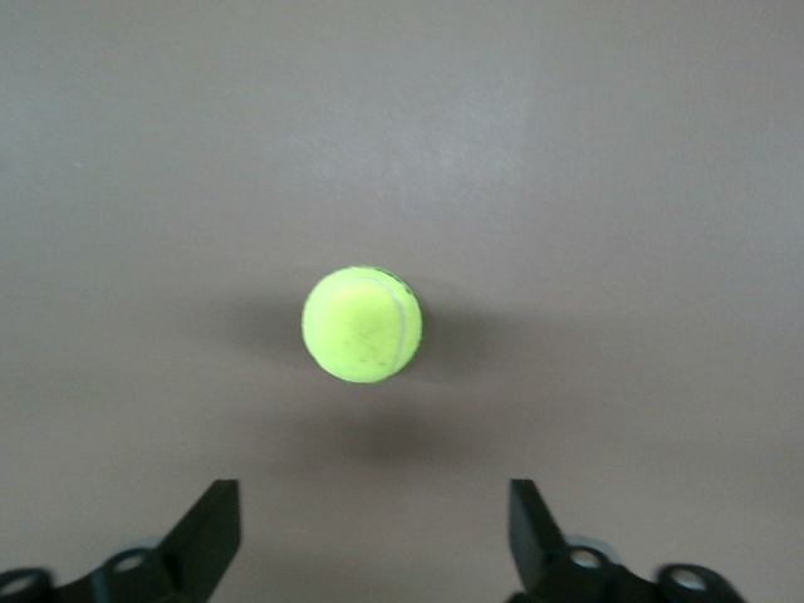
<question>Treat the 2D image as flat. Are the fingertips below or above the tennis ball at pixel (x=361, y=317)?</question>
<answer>Below.</answer>
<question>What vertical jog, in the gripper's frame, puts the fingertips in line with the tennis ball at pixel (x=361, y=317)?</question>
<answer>4.8 centimetres up.</answer>
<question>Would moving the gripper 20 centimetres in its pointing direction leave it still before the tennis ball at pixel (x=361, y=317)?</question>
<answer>No.</answer>
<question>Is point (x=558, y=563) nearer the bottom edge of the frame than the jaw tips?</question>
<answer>Yes.</answer>
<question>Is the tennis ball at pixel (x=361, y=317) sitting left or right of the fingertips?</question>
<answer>Left.</answer>
